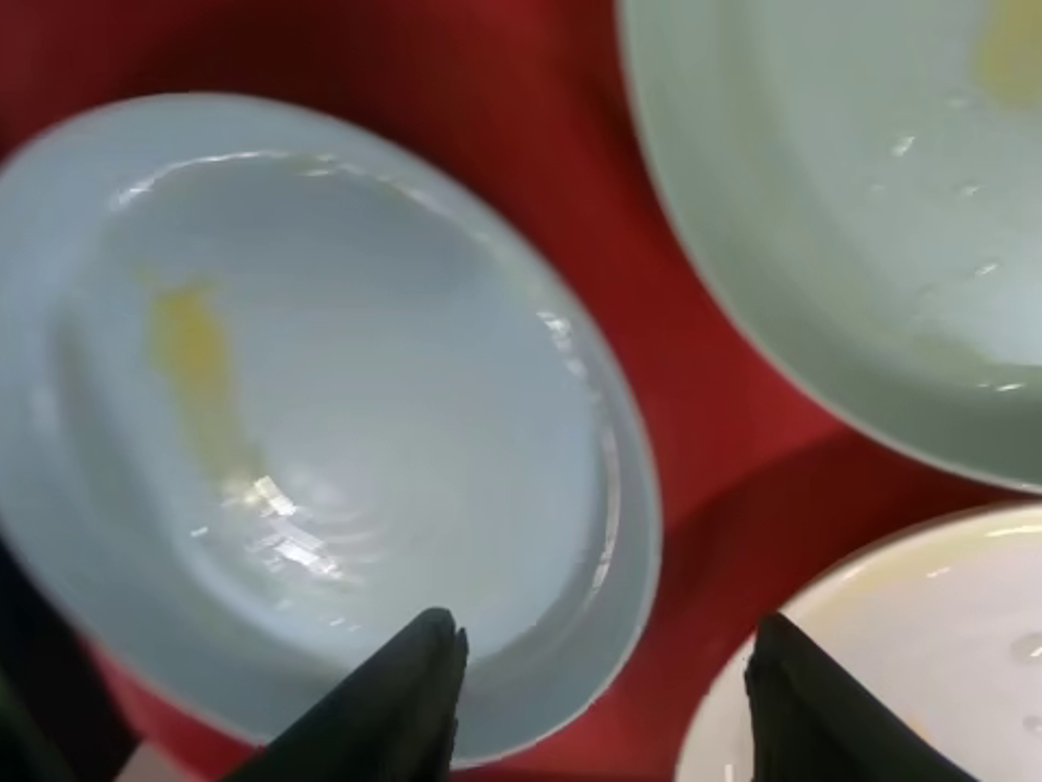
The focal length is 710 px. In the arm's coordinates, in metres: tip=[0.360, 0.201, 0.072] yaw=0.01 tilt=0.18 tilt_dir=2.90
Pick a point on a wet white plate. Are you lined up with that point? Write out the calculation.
Wet white plate: pixel (980, 181)
Spot straight below the gripper: (659, 408)
Offset right in the image ≈ 0.062 m
Offset up in the image ≈ 0.055 m
Image right, in the arm's axes = (cos(yaw), sin(yaw)) = (cos(0.01), sin(0.01)) = (1.000, 0.010)
Image up, in the arm's axes = (-sin(yaw), cos(yaw)) = (-0.010, 1.000)
Move = offset right × image right + offset up × image up = 0.062 × (1.000, 0.010) + 0.055 × (-0.010, 1.000) = (0.061, 0.056) m
Target = tip + move = (0.360, 0.201) + (0.061, 0.056) = (0.421, 0.257) m
Distance to move = √(0.061² + 0.056²) = 0.083 m
Lined up (within 0.02 m)? 0.083 ≥ 0.02, so no
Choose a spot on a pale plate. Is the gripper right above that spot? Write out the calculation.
Pale plate: pixel (298, 433)
Spot straight below the gripper: (659, 408)
Offset right in the image ≈ -0.096 m
Offset up in the image ≈ -0.015 m
Image right, in the arm's axes = (cos(yaw), sin(yaw)) = (cos(0.01), sin(0.01)) = (1.000, 0.010)
Image up, in the arm's axes = (-sin(yaw), cos(yaw)) = (-0.010, 1.000)
Move = offset right × image right + offset up × image up = -0.096 × (1.000, 0.010) + (-0.015) × (-0.010, 1.000) = (-0.096, -0.016) m
Target = tip + move = (0.360, 0.201) + (-0.096, -0.016) = (0.264, 0.185) m
Distance to move = √((-0.096)² + (-0.016)²) = 0.097 m
Lined up (within 0.02 m)? 0.097 ≥ 0.02, so no
